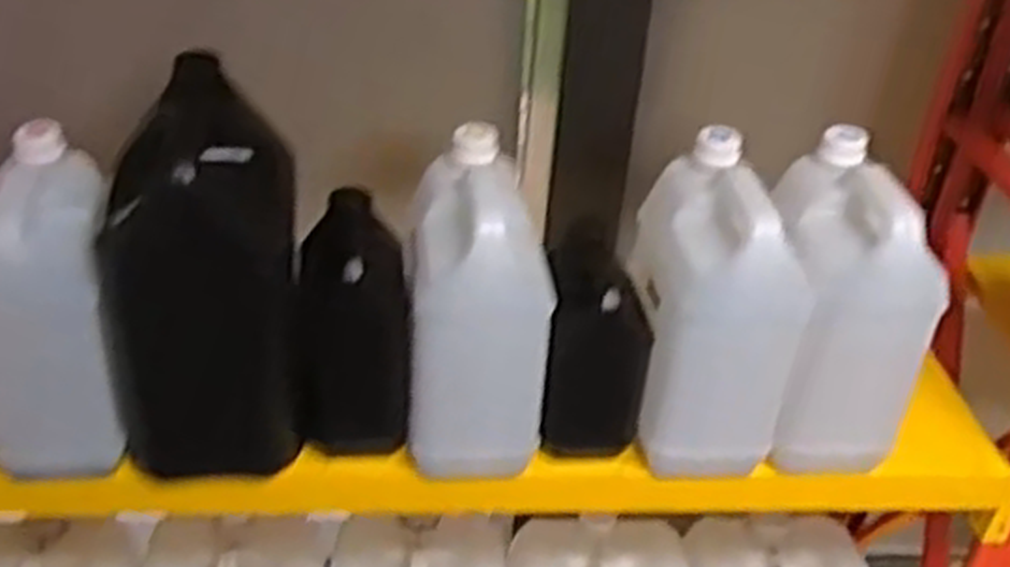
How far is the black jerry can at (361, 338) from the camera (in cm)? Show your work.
Edge pixels: (353, 186), (353, 457)
Actual size ≈ 26.2 cm
Size in pixels = 457 - 186 = 271 px
Focal length ≈ 1130 px
Distance from the camera = focal length × actual size / size in pixels = 1130 × 26.2 / 271 = 109.2 cm
